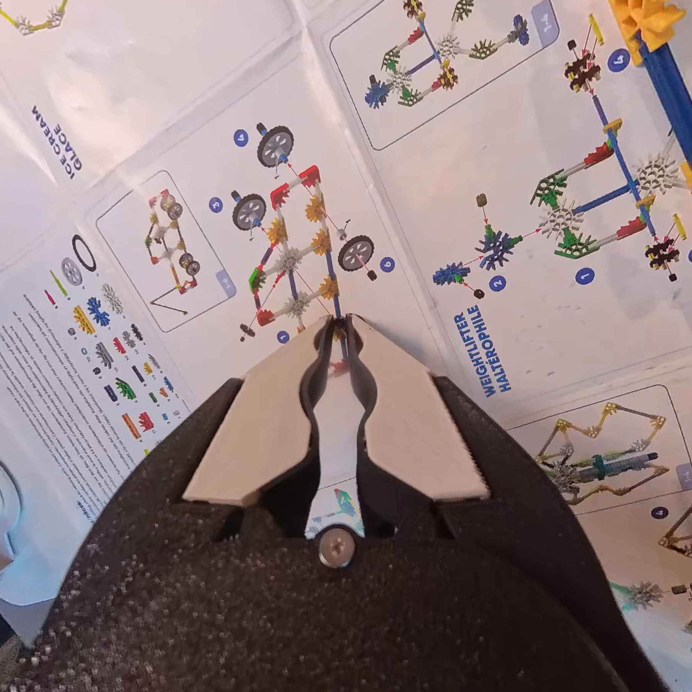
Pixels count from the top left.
Is the spot at 82,334 out past 8.9 centimetres from the camera? Answer yes or no.
yes

Which one is more in the foreground, the spot at 4,329 or the spot at 365,195?
the spot at 365,195

How far would I have to move to get from the spot at 62,20 to the spot at 4,329 in a straight line? Use centimeters. A rough figure will do.
about 17 centimetres

